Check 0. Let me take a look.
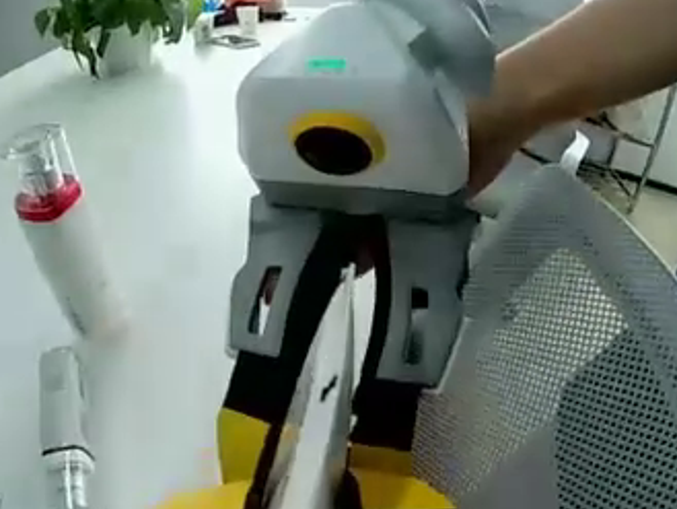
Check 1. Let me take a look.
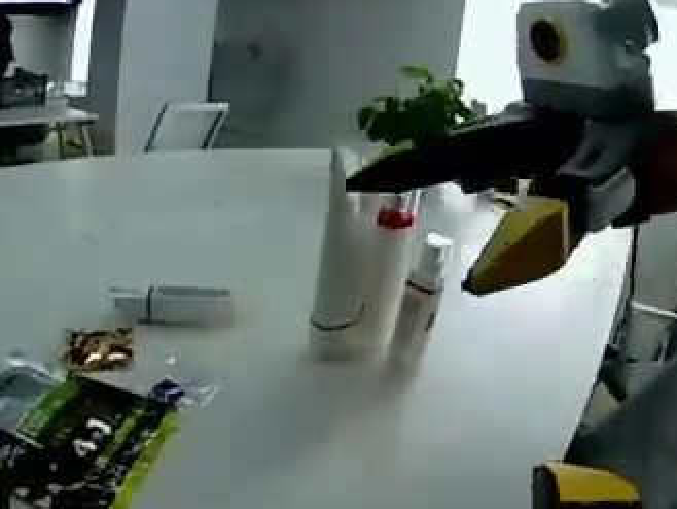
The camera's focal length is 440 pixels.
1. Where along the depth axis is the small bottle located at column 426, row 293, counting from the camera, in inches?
14.1
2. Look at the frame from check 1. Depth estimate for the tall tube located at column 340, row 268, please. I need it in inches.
13.9
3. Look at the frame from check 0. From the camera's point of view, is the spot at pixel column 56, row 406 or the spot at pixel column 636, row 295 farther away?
spot at pixel column 56, row 406
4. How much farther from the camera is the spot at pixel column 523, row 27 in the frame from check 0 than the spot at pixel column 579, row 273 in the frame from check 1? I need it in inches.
20.0
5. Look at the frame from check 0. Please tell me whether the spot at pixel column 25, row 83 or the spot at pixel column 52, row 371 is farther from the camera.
spot at pixel column 25, row 83
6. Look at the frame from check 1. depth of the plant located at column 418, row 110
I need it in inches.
42.6
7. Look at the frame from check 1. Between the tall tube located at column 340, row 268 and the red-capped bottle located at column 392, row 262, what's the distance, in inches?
2.3
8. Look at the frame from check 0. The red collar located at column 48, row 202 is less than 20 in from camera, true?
Yes
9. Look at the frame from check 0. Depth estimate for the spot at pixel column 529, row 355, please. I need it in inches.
9.3
